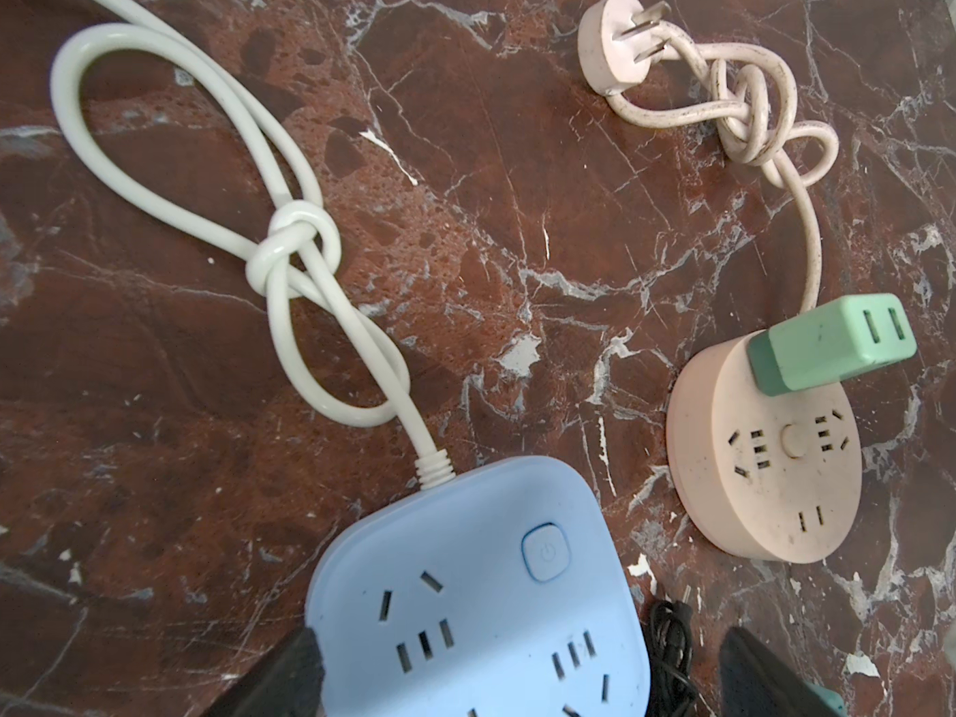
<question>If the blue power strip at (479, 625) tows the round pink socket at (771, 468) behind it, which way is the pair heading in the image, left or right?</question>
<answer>Left.</answer>
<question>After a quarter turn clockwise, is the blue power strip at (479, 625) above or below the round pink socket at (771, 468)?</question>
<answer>Above.</answer>
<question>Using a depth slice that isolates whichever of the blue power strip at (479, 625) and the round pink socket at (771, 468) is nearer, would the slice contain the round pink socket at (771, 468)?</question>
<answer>No.</answer>
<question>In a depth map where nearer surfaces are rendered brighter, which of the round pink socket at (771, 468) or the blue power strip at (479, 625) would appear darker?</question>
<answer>The round pink socket.</answer>
